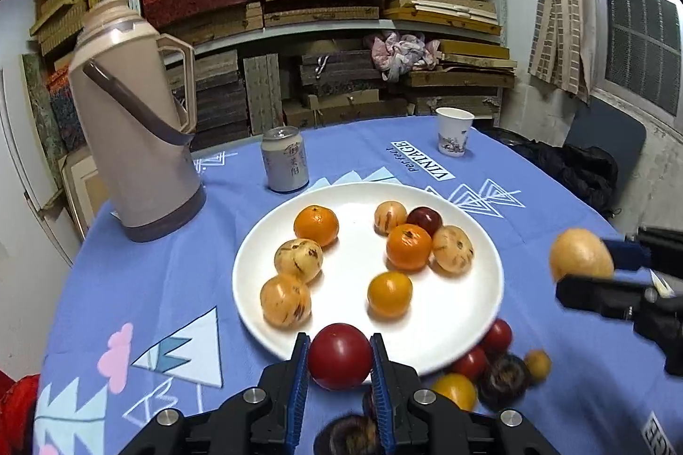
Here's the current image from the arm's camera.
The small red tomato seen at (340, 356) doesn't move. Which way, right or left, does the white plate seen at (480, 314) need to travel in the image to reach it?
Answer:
Left.
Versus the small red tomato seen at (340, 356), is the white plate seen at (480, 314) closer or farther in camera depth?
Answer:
Farther.
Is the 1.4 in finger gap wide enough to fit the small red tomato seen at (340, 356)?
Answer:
Yes.
